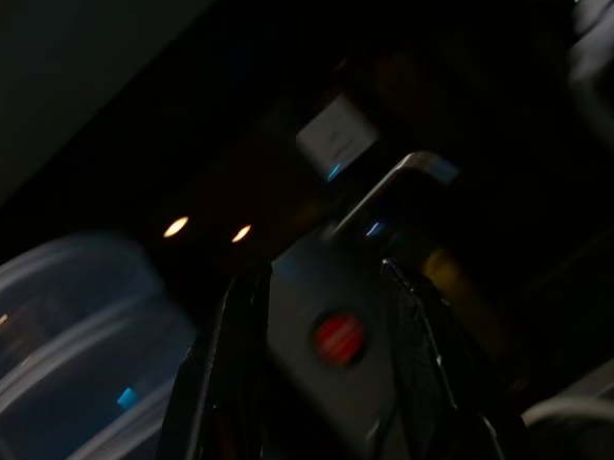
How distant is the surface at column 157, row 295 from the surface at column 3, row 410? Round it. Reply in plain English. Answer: It comes to 19 cm.
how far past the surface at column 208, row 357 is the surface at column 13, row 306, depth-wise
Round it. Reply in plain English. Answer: By about 38 cm.
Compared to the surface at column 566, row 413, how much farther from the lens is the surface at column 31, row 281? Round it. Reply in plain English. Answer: 7 cm, approximately.
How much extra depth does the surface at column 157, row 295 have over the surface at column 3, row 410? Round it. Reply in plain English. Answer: The surface at column 157, row 295 is 11 cm farther back.
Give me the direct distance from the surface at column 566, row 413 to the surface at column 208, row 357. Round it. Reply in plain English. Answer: Best guess: 42 cm.
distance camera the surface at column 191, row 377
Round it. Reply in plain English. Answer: Around 7 cm.
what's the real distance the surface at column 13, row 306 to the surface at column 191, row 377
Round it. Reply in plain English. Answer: 49 cm or so.
